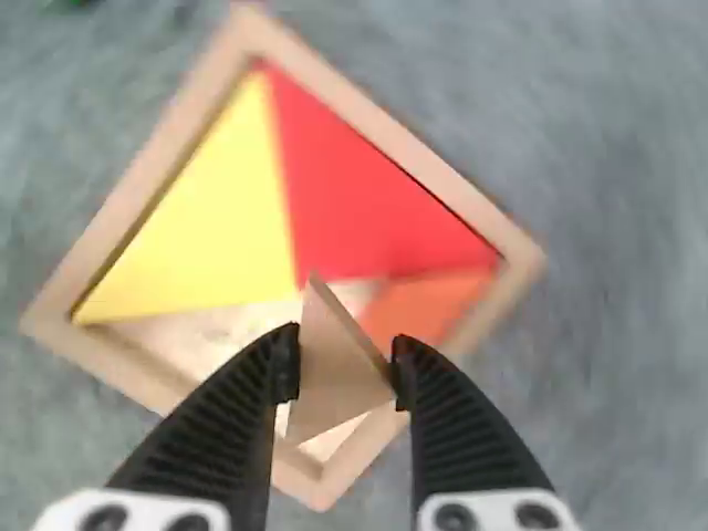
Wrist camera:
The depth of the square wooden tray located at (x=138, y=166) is 5.9 inches.
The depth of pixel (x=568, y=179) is 7.0 inches.
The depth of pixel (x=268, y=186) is 6.2 inches.
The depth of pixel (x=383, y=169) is 6.3 inches.
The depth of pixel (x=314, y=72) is 6.0 inches.
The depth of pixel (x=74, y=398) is 6.8 inches.
